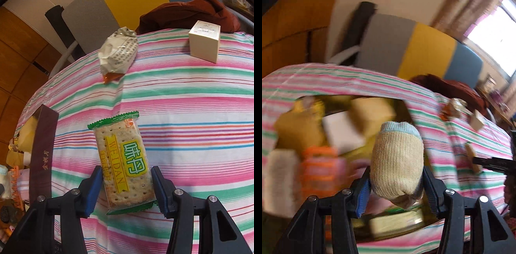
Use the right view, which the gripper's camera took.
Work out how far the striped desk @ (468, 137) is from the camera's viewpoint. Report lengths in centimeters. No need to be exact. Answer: 36
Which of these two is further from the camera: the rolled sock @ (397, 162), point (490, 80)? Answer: point (490, 80)
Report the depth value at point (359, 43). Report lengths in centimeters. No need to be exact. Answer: 81
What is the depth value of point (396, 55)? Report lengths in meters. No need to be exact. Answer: 0.82
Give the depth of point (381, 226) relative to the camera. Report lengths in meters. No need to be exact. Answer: 0.12
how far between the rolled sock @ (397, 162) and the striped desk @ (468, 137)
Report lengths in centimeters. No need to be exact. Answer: 38
